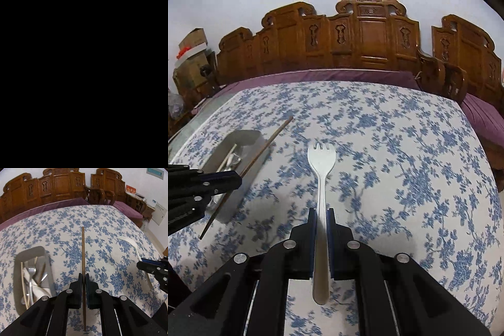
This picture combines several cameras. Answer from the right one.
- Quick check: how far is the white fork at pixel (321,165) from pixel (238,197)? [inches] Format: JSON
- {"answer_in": 8.4}
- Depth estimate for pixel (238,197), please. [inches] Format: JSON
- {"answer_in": 10.2}
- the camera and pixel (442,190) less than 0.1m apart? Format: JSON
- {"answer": false}
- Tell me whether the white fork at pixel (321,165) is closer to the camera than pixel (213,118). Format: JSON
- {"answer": true}
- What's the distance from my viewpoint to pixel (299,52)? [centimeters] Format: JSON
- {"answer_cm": 105.8}
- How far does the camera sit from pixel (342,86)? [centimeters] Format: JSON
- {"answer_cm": 55.0}
